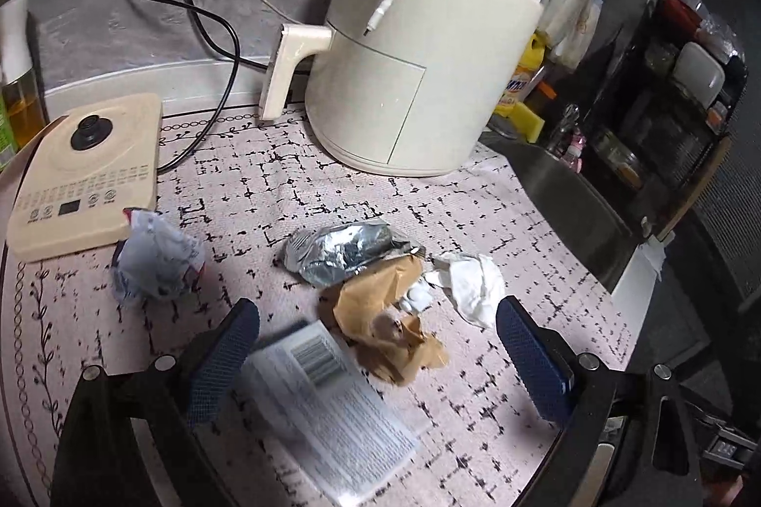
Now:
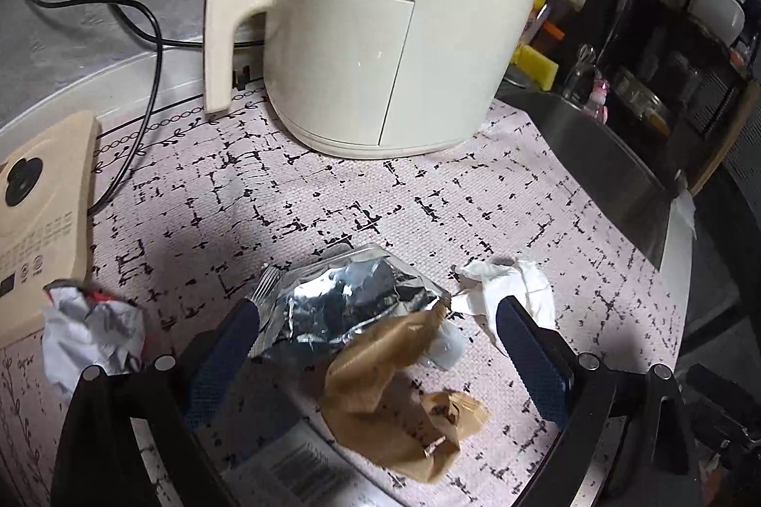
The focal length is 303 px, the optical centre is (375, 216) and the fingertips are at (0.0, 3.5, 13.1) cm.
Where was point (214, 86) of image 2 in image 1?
[272, 101]
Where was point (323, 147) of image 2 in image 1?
[347, 160]
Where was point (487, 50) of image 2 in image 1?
[474, 107]
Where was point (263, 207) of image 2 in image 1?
[301, 193]
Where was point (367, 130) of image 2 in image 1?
[380, 152]
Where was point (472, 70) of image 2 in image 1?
[462, 121]
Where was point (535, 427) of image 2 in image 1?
[486, 379]
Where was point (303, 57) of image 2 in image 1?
[342, 94]
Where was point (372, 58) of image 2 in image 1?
[391, 102]
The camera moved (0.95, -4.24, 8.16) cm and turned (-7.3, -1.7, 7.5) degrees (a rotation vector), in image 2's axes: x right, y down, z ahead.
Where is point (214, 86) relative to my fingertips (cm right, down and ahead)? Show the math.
In image 1: (272, 101)
Lens distortion: too large to triangulate
Estimated depth ≈ 20.3 cm
Right of the camera ≈ -13.0 cm
Down from the camera ≈ -10.5 cm
From the fingertips = (right, down, depth) - fingertips = (-13.0, -10.5, 20.3) - (0.0, 3.5, 13.1) = (-13.0, -14.0, 7.2) cm
Between the fingers? no
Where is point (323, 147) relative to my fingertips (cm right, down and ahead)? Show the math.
In image 1: (347, 160)
Lens distortion: small
Without the rotation = (347, 160) rotated by (7.3, 1.7, -7.5) degrees = (345, 123)
Disparity in y = 123 - 147 = -24 px
Pixels from centre = 123 - 216 = -93 px
Depth = (focal length · move down - pixels from centre · move ahead) / disparity = (303 · (-4.24) - (-93) · 8.16) / (-24) = (-1284.72 - (-758.88)) / (-24) = -525.84 / (-24) = 21.9 cm
Right of the camera = (x - centre x) · depth / focal length = (323 - 375) · 21.9 / 303 = -3.8 cm
Down from the camera = (y - centre y) · depth / focal length = (147 - 216) · 21.9 / 303 = -5.0 cm
From the fingertips = (right, down, depth) - fingertips = (-3.8, -5.0, 21.9) - (0.0, 3.5, 13.1) = (-3.8, -8.5, 8.8) cm
Between the fingers? no
